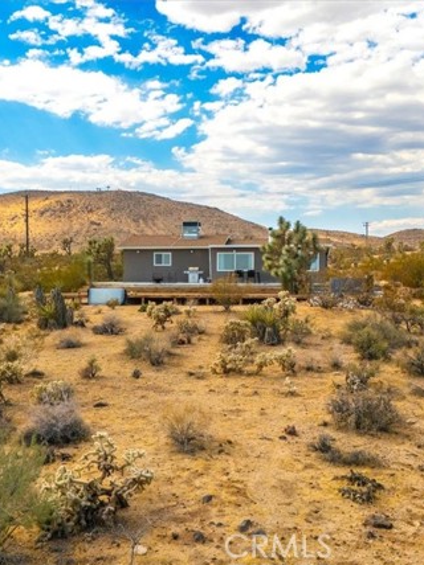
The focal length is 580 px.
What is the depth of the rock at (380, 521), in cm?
703.1
